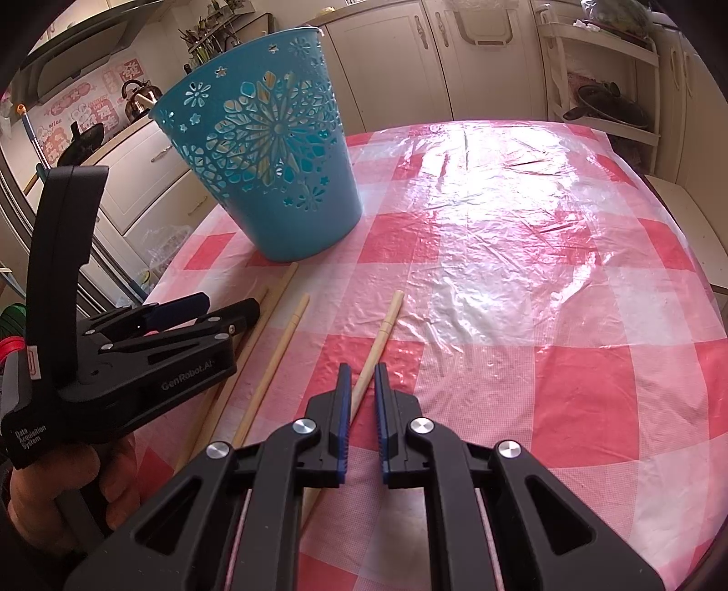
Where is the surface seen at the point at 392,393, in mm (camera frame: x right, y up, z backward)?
(11, -34, -103)

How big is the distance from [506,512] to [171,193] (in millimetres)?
1413

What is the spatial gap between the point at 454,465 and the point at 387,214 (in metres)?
0.194

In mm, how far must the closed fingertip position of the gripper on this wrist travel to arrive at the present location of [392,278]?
71

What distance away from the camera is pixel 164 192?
95.0 centimetres

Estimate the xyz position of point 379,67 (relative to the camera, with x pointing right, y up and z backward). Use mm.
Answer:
(58, 885, -765)

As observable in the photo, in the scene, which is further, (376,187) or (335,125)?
(376,187)

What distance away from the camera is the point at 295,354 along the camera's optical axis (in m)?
0.157

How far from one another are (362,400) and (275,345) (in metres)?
0.070

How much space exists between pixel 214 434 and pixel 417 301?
14.3cm

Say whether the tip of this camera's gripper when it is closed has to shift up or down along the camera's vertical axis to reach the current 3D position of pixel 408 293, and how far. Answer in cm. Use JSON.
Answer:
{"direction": "up", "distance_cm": 4.3}

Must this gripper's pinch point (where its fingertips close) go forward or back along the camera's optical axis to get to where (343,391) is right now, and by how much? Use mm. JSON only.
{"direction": "back", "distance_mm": 24}

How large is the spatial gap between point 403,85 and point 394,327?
1065 mm

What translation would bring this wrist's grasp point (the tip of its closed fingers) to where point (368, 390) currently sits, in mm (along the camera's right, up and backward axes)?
(1, -5, -1)

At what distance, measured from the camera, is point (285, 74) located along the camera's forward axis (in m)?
0.114

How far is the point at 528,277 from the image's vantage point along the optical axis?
14.0 cm

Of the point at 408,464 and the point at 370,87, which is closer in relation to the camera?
the point at 408,464

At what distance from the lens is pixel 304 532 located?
0.297 ft

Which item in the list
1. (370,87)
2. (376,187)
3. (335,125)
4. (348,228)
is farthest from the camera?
(370,87)

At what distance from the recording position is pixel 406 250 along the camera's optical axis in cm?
18.5

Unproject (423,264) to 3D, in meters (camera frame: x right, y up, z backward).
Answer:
(0.037, 0.025, -0.173)

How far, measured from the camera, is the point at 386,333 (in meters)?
0.145

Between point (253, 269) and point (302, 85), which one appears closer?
point (302, 85)

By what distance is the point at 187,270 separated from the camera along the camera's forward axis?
0.270 metres

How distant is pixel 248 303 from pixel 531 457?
0.171 meters

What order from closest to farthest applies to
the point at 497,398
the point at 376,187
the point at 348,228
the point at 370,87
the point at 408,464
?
the point at 408,464 → the point at 497,398 → the point at 348,228 → the point at 376,187 → the point at 370,87

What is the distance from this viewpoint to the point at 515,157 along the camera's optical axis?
0.221m
